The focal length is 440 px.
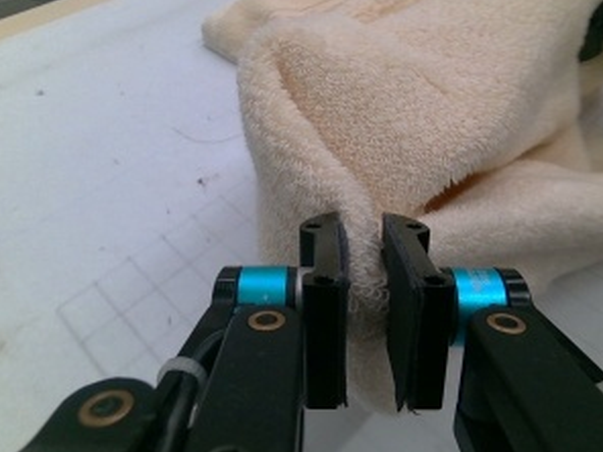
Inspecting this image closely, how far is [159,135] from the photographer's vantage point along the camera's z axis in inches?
11.32

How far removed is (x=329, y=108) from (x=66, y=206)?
0.566 ft

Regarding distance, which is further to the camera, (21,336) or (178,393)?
(21,336)

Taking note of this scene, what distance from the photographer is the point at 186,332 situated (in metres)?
0.202

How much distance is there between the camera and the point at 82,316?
0.681ft

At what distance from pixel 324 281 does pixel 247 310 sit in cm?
1.5

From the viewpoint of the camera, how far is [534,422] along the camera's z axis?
0.165 ft

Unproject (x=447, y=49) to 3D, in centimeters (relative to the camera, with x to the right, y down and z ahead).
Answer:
(5.7, -6.9, 17.0)

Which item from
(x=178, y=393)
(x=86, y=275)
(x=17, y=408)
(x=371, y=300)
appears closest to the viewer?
(x=178, y=393)

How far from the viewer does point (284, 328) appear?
69 millimetres

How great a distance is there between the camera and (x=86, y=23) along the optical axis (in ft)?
1.246

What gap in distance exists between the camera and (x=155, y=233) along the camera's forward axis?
23.8 cm

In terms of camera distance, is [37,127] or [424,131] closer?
[424,131]

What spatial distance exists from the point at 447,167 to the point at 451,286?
0.091 m

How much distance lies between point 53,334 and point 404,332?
0.179 meters

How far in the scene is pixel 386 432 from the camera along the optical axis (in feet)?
0.568

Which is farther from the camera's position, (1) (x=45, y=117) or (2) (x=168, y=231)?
(1) (x=45, y=117)

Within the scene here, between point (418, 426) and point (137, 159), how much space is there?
0.703ft

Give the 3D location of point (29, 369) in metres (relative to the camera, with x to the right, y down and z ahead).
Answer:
(-0.117, 0.062, 0.192)

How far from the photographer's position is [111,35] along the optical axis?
14.43 inches

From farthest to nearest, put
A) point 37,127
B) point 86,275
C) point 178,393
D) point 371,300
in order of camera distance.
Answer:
point 37,127
point 86,275
point 371,300
point 178,393

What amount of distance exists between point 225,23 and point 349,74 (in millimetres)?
221

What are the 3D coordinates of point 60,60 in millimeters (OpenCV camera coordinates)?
(-184, -127, 344)
